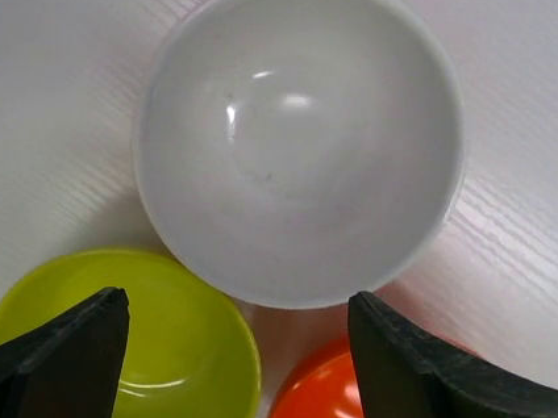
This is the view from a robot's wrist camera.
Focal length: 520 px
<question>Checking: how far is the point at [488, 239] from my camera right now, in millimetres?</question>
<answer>Its depth is about 248 mm.</answer>
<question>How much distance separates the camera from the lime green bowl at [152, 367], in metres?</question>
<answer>It's 0.250 m away.</answer>
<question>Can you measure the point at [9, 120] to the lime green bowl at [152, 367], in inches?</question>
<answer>About 5.2 in.</answer>
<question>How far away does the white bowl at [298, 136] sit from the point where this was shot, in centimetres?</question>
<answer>I'd say 22.5 cm.</answer>
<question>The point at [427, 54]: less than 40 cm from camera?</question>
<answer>yes</answer>
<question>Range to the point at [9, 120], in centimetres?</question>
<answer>22.3 cm, roughly.</answer>
